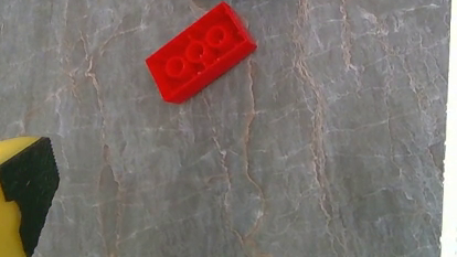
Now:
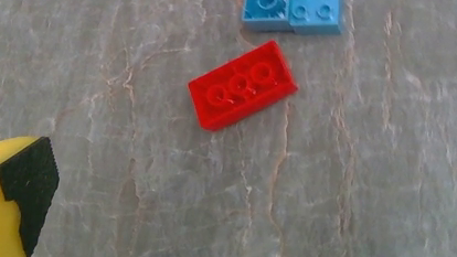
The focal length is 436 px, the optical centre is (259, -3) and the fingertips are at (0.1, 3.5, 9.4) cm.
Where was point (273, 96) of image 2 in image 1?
[233, 58]
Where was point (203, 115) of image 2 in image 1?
[165, 88]
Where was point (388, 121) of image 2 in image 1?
[349, 62]
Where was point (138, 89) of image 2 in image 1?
[101, 76]
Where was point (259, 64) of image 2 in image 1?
[213, 28]
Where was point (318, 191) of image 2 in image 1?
[291, 142]
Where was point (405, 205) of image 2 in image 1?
[376, 140]
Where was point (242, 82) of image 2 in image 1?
[199, 49]
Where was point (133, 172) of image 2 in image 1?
[108, 158]
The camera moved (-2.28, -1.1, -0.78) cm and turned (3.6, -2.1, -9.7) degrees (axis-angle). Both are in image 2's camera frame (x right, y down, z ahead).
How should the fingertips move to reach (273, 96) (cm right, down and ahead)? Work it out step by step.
Same point in image 1: (233, 58)
Lens distortion: small
With the camera's turn undone = (233, 58) rotated by (-3.6, 2.1, 9.7) degrees = (236, 82)
Shift in x = 236 - 273 = -37 px
Pixels from centre = 236 - 259 = -23 px
Depth = (focal length × move right - pixels from centre × move ahead) / shift = (436 × (-2.28) - (-23) × (-0.78)) / (-37) = (-994.08 - 17.94) / (-37) = -1012.02 / (-37) = 27.4 cm
Right of the camera = (x - centre x) × depth / focal length = (273 - 259) × 27.4 / 436 = 0.9 cm
Down from the camera = (y - centre y) × depth / focal length = (96 - (-3)) × 27.4 / 436 = 6.2 cm
Offset = (right, down, depth) - fingertips = (0.9, 6.2, 27.4) - (0.1, 3.5, 9.4) = (0.8, 2.7, 18.0) cm
Would the fingertips close on that exact spot? no
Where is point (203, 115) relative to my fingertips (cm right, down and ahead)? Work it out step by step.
Same point in image 1: (165, 88)
Lens distortion: small
With the camera's turn undone = (165, 88) rotated by (-3.6, 2.1, 9.7) degrees = (164, 100)
Shift in x = 164 - 203 = -39 px
Pixels from centre = 164 - 259 = -95 px
Depth = (focal length × move right - pixels from centre × move ahead) / shift = (436 × (-2.28) - (-95) × (-0.78)) / (-39) = (-994.08 - 74.1) / (-39) = -1068.18 / (-39) = 27.4 cm
Right of the camera = (x - centre x) × depth / focal length = (203 - 259) × 27.4 / 436 = -3.5 cm
Down from the camera = (y - centre y) × depth / focal length = (115 - (-3)) × 27.4 / 436 = 7.4 cm
Offset = (right, down, depth) - fingertips = (-3.5, 7.4, 27.4) - (0.1, 3.5, 9.4) = (-3.6, 3.9, 18.0) cm
Would the fingertips close on that exact spot? no
